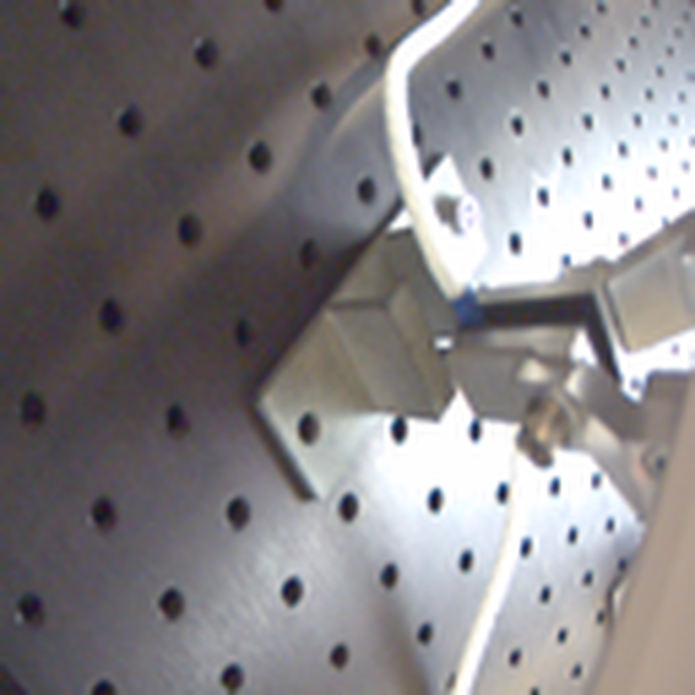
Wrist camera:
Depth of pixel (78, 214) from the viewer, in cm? Approximately 11.8 centimeters.
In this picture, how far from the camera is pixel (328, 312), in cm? Approximately 15.3 centimeters.
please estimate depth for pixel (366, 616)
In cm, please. Approximately 16.8 centimeters.
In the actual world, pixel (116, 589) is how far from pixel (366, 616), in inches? Approximately 3.0 inches.
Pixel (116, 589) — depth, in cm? Approximately 12.4 centimeters.
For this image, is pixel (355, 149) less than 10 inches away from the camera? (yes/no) Yes.
